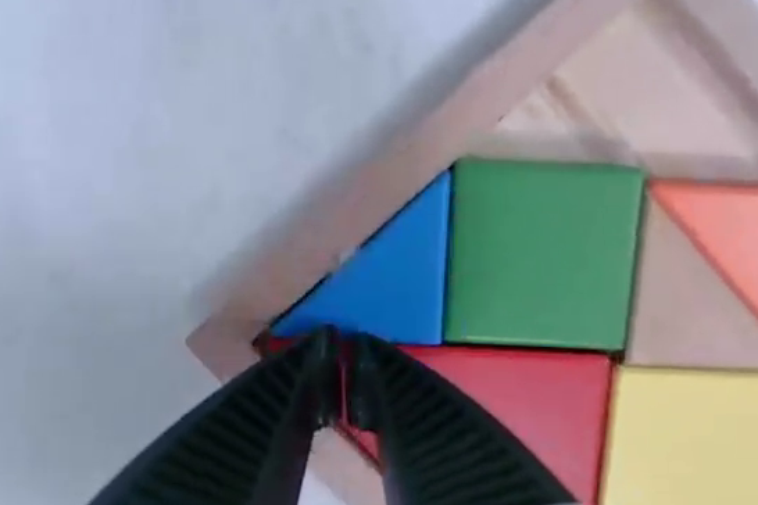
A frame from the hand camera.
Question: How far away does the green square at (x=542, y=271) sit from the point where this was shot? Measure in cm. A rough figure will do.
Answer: I'd estimate 12 cm.

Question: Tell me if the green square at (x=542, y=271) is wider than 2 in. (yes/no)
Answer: no

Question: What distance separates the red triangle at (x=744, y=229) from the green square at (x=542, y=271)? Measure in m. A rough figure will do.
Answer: Close to 0.04 m.

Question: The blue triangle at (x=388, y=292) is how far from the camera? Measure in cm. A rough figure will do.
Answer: Roughly 12 cm from the viewpoint.

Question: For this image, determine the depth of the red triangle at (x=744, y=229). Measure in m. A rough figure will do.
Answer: It's about 0.11 m away.

